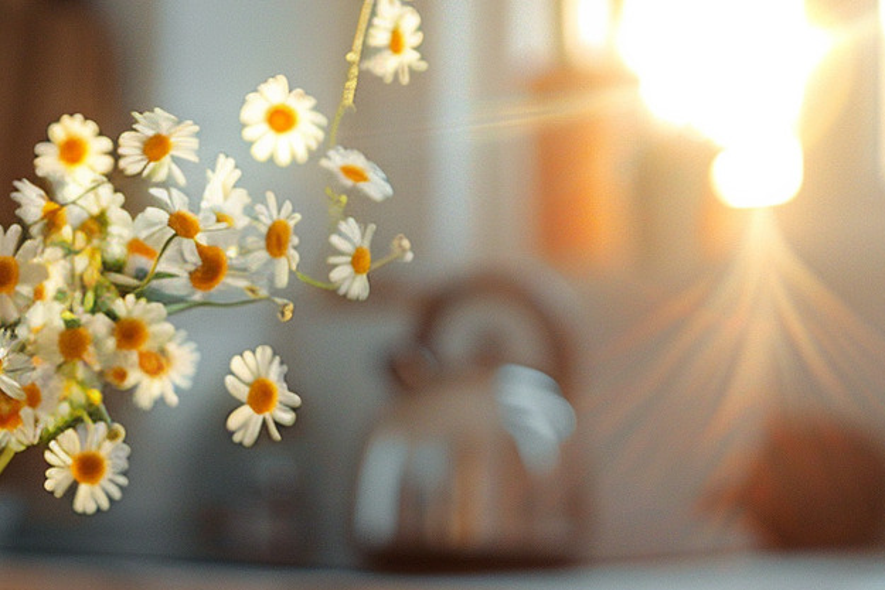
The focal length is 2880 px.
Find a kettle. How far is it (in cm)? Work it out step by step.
Pixel: (476, 437)
Edges: (449, 566), (504, 273)
Apparent size = √((504 − 449)² + (566 − 273)²) = 298 px
Real size ≈ 19.0 cm
Distance from the camera = focal length × real size / apparent size = 2880 × 19.0 / 298 = 183.6 cm
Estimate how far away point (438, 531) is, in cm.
180.9
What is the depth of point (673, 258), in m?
2.16
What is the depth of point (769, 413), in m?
2.17
